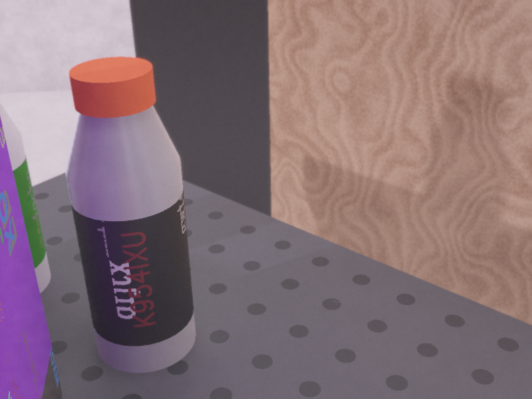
1. which of the bottle at (130, 217) and the point at (61, 91) does the camera see from farther away
The point at (61, 91), by depth.
2. hey which is further back, the point at (278, 325) or the point at (174, 194)
It would be the point at (278, 325).
3. Quick one: depth of the point at (101, 248)?
26.1 cm or so.
4. Length of the straight line joining the point at (451, 104) and the point at (278, 325)?
They're about 26.6 cm apart.
5. how far between the point at (101, 248) and the bottle at (130, 217)
About 1.9 cm.
6. the depth at the point at (145, 374)?
Its depth is about 28.9 cm.
7. Is the camera more than 10 cm away from the point at (105, 239)? (Y/N)
Y.
8. the depth at the point at (451, 104)?
It's roughly 50.7 cm from the lens.
